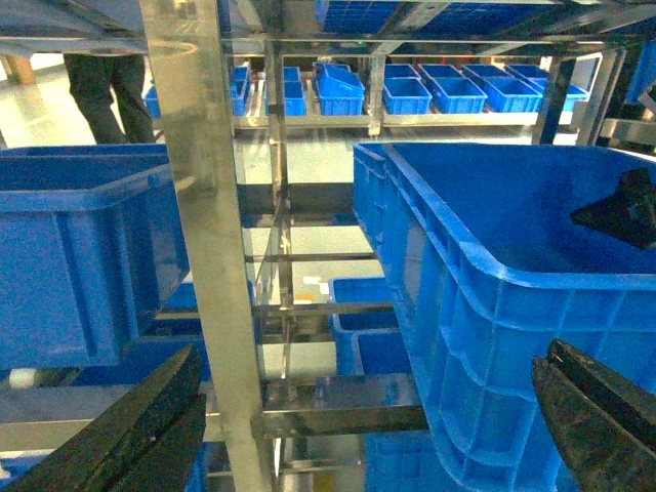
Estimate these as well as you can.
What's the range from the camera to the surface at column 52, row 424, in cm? 35
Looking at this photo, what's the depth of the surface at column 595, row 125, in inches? 38
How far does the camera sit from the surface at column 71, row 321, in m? 0.38
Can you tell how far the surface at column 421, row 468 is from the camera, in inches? 25
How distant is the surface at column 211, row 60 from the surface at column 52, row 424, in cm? 33
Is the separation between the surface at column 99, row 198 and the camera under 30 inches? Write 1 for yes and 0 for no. 1
